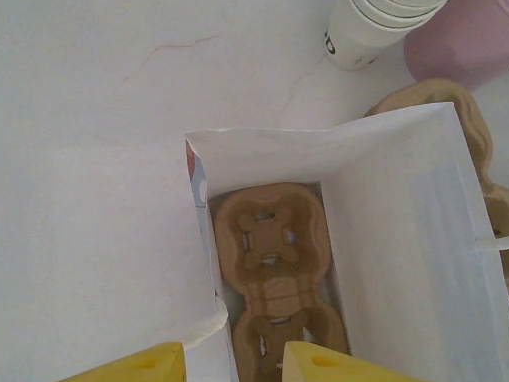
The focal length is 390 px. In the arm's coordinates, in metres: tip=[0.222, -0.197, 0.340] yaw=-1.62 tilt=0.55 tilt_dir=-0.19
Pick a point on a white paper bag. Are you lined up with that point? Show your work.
White paper bag: pixel (407, 195)
Going straight down, the gripper lands at: (208, 278)
Offset right in the picture ~ 0.107 m
Offset up in the picture ~ 0.056 m
Picture right, in the arm's axes = (cos(yaw), sin(yaw)) = (cos(-1.62), sin(-1.62)) = (-0.049, -0.999)
Picture up, in the arm's axes = (-sin(yaw), cos(yaw)) = (0.999, -0.049)
Move = offset right * picture right + offset up * picture up = 0.107 * (-0.049, -0.999) + 0.056 * (0.999, -0.049) = (0.051, -0.110) m
Target = tip + move = (0.222, -0.197) + (0.051, -0.110) = (0.273, -0.307) m
Distance to move = sqrt(0.051**2 + (-0.110)**2) = 0.121 m
Lined up (within 0.02 m)? 0.121 >= 0.02, so no
